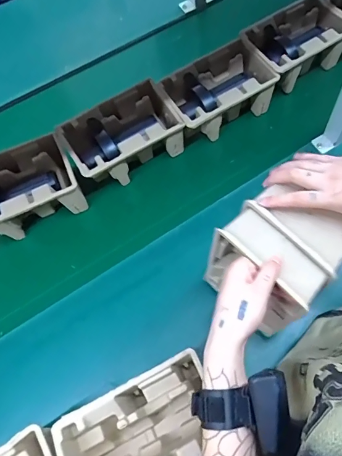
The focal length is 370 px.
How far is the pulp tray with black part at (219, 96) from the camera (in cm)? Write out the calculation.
Endpoints: (179, 116), (270, 65)
Actual size ≈ 22.6 cm
Size in the image = √((270 − 179)² + (116 − 65)²) = 104 px
Depth = focal length × actual size / size in the image = 370 × 22.6 / 104 = 80.4 cm
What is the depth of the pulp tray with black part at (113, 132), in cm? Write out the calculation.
Endpoints: (74, 163), (176, 108)
Actual size ≈ 24.4 cm
Size in the image = √((176 − 74)² + (163 − 108)²) = 116 px
Depth = focal length × actual size / size in the image = 370 × 24.4 / 116 = 77.8 cm
